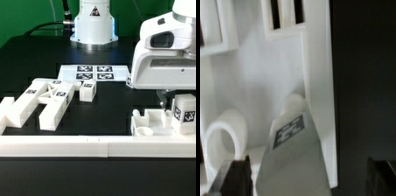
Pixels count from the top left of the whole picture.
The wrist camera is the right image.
[INFO] the tagged bar near x=288, y=131 distance from lens: 0.09 m.
[INFO] closest between the point at x=315, y=94 and the point at x=333, y=54: The point at x=315, y=94.
[INFO] viewer distance to the point at x=320, y=120: 0.13 m.
[INFO] depth reading for the point at x=300, y=167: 0.06 m.
